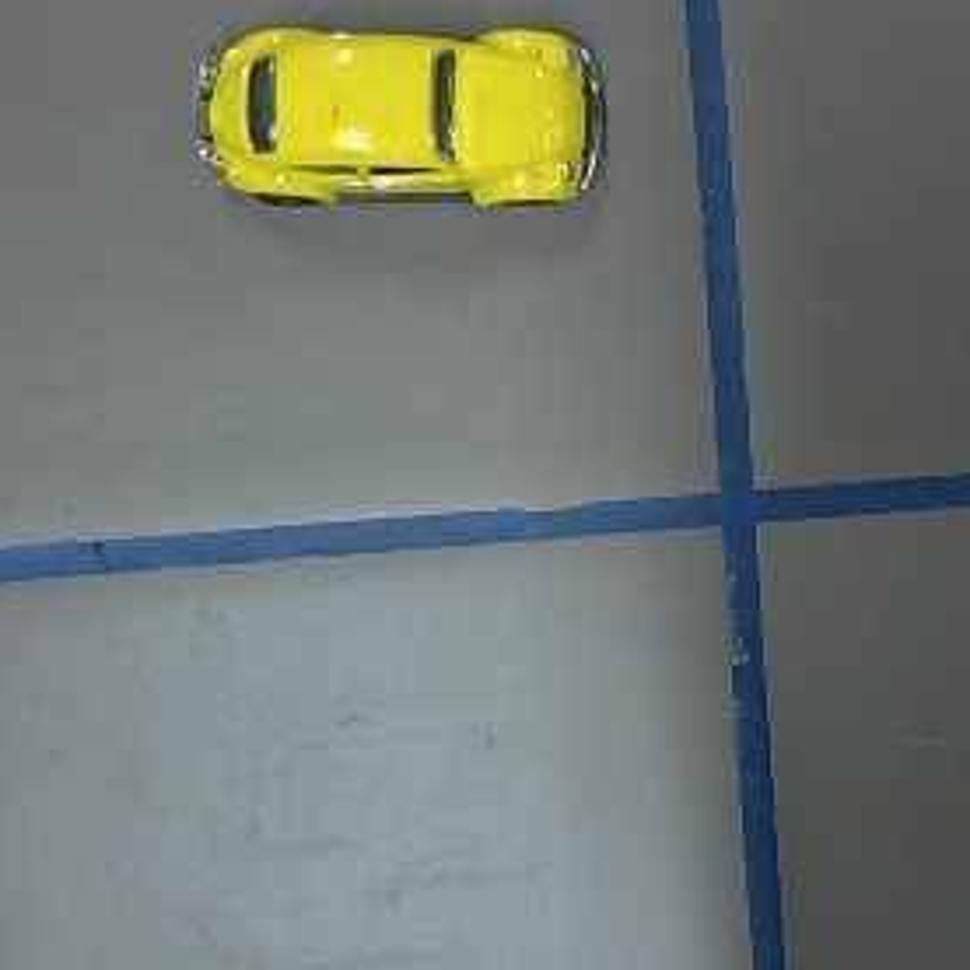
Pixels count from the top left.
| the car @ (x=400, y=120) physical width | 4.3 centimeters. |
| the car @ (x=400, y=120) major axis length | 11.3 centimeters. |
| depth at the car @ (x=400, y=120) | 44.6 centimeters. |
